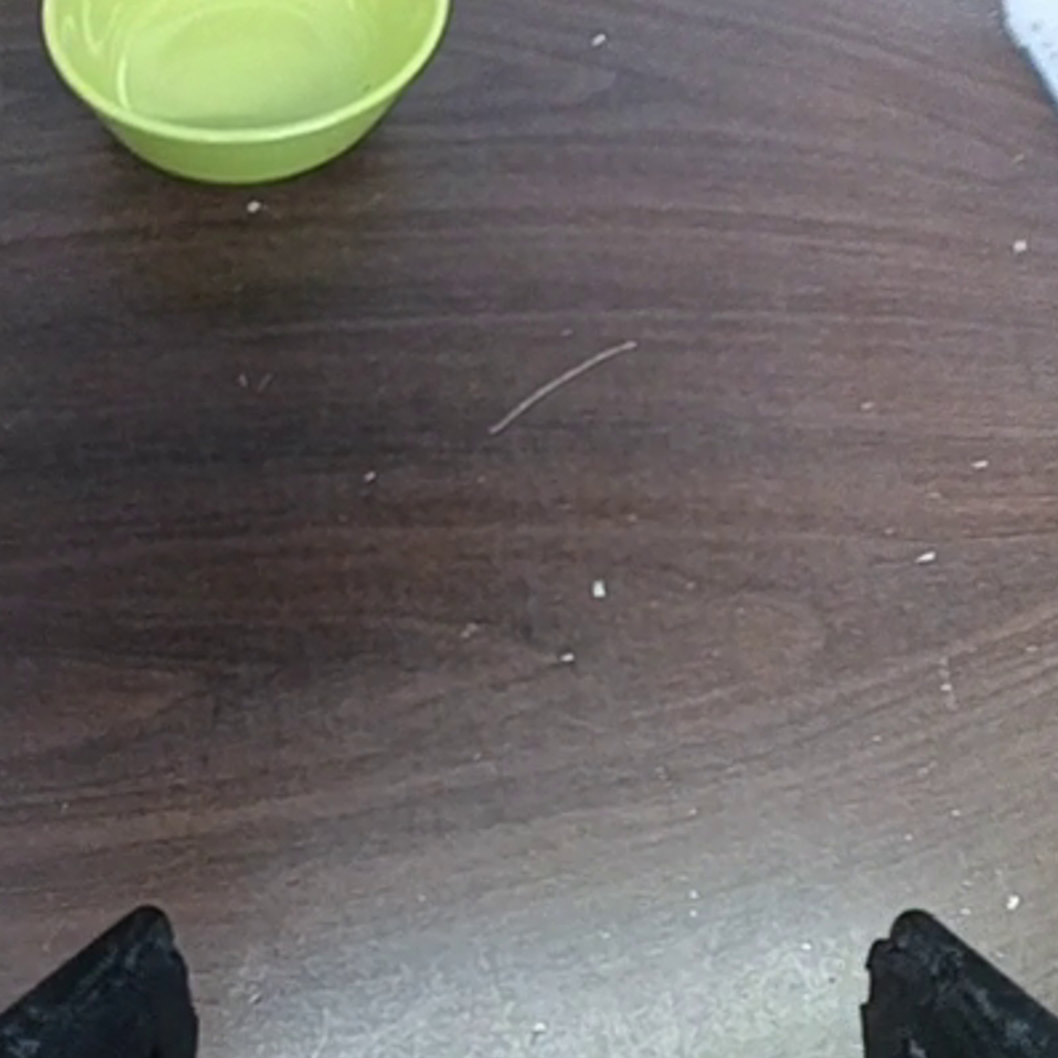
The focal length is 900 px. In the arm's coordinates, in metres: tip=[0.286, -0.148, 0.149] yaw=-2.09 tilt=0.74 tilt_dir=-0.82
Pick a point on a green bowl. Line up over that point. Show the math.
Green bowl: pixel (246, 6)
Spot straight below the gripper: (389, 845)
Offset right in the picture ≈ -0.066 m
Offset up in the picture ≈ 0.248 m
Picture right, in the arm's axes = (cos(yaw), sin(yaw)) = (cos(-2.09), sin(-2.09)) = (-0.496, -0.868)
Picture up, in the arm's axes = (-sin(yaw), cos(yaw)) = (0.868, -0.496)
Move = offset right × picture right + offset up × picture up = -0.066 × (-0.496, -0.868) + 0.248 × (0.868, -0.496) = (0.248, -0.066) m
New position = tip + move = (0.286, -0.148) + (0.248, -0.066) = (0.534, -0.214) m
Distance to move = √(0.248² + (-0.066)²) = 0.257 m
Lined up to begin with (within 0.02 m)? 0.257 ≥ 0.02, so no
